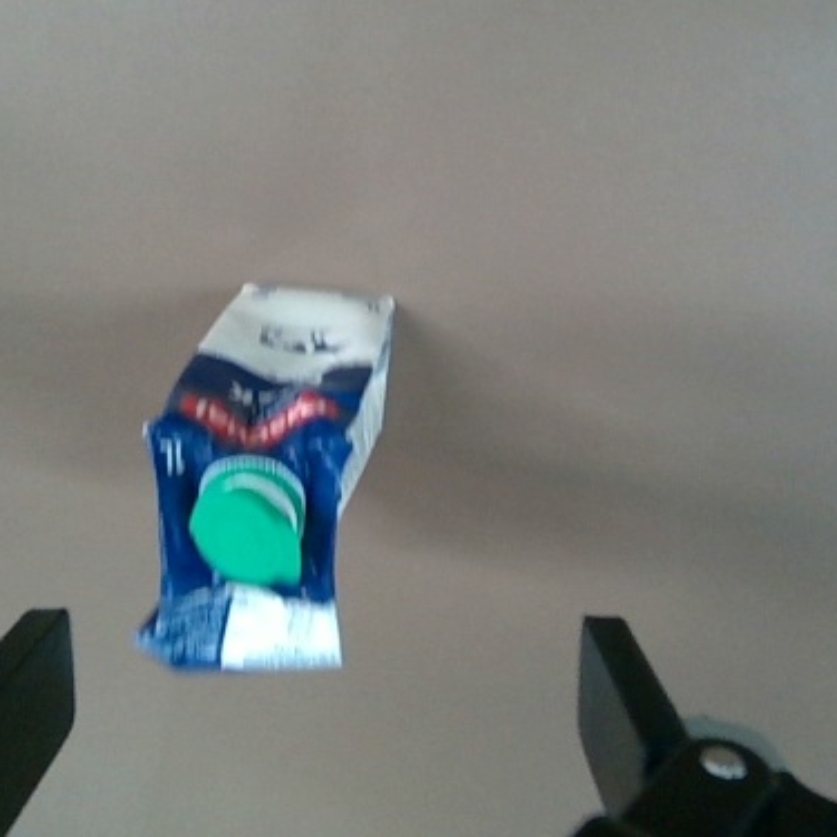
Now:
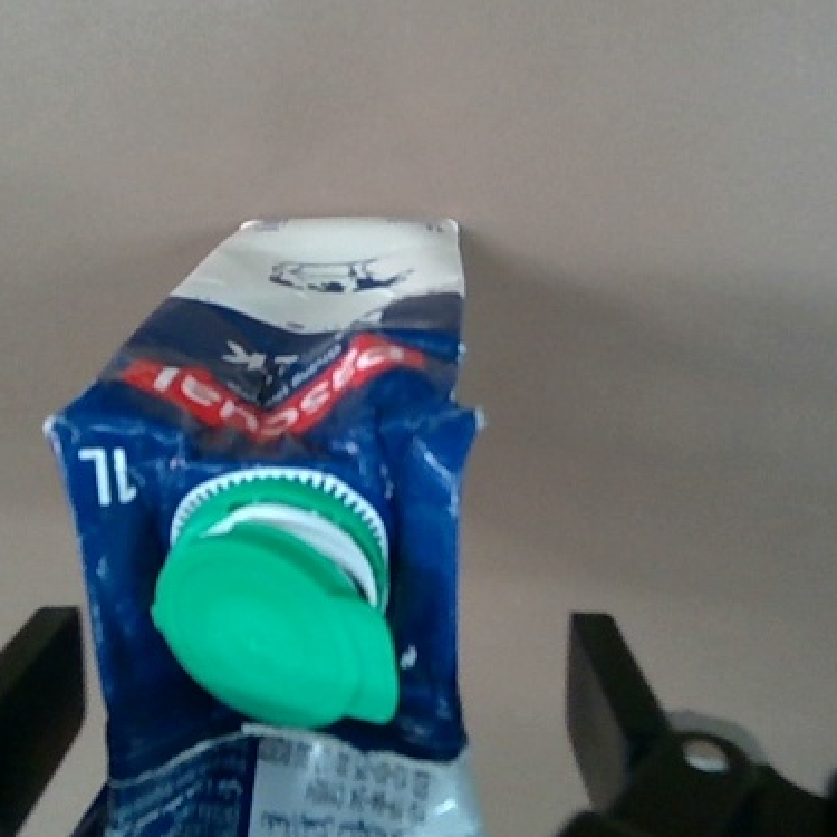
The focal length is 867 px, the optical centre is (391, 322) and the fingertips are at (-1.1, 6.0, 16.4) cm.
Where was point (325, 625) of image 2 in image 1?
[270, 537]
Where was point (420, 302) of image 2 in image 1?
[347, 371]
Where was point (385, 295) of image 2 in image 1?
[329, 359]
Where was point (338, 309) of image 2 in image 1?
[299, 365]
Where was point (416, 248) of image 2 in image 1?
[356, 324]
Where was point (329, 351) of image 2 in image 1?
[288, 398]
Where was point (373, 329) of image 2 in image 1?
[314, 388]
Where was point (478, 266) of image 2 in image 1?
[405, 331]
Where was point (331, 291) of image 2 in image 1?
[297, 351]
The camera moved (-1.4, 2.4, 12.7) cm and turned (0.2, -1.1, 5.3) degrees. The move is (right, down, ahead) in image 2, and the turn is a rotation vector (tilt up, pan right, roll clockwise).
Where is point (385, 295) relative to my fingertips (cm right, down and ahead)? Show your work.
In image 1: (329, 359)
Lens distortion: small
Corrected for the turn = (329, 359) rotated by (-0.2, 1.1, -5.3) degrees = (349, 367)
Shift in y = 367 - 295 = 72 px
Pixels from centre = 367 - 322 = 45 px
Depth = (focal length * move down - pixels from centre * move ahead) / shift = (867 * 2.4 - 45 * 12.7) / 72 = (2080.8 - 571.5) / 72 = 1509.3 / 72 = 21.0 cm
Right of the camera = (x - centre x) * depth / focal length = (385 - 391) * 21.0 / 867 = -0.1 cm
Down from the camera = (y - centre y) * depth / focal length = (295 - 322) * 21.0 / 867 = -0.7 cm
Offset = (right, down, depth) - fingertips = (-0.1, -0.7, 21.0) - (-1.1, 6.0, 16.4) = (1.0, -6.7, 4.6) cm
Would the fingertips close on that exact spot? no
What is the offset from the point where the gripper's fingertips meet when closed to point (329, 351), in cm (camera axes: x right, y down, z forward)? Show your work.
In image 1: (288, 398)
Lens distortion: small
Corrected for the turn = (288, 398) rotated by (-0.2, 1.1, -5.3) degrees = (312, 409)
Shift in y = 409 - 351 = 58 px
Pixels from centre = 409 - 322 = 87 px
Depth = (focal length * move down - pixels from centre * move ahead) / shift = (867 * 2.4 - 87 * 12.7) / 58 = (2080.8 - 1104.9) / 58 = 975.9 / 58 = 16.8 cm
Right of the camera = (x - centre x) * depth / focal length = (329 - 391) * 16.8 / 867 = -1.2 cm
Down from the camera = (y - centre y) * depth / focal length = (351 - 322) * 16.8 / 867 = 0.6 cm
Offset = (right, down, depth) - fingertips = (-1.2, 0.6, 16.8) - (-1.1, 6.0, 16.4) = (-0.1, -5.4, 0.4) cm
Would the fingertips close on that exact spot? no
